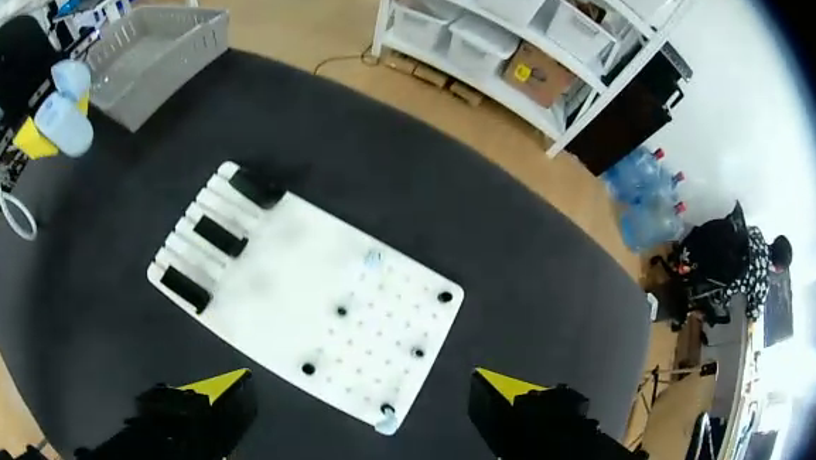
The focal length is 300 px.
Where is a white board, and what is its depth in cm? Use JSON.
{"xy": [338, 313], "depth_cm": 26.7}
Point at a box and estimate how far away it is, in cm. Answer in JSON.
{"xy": [542, 79], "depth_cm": 112.6}
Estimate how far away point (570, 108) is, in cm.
138.9
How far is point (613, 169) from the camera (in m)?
1.31
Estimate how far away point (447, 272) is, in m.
0.30
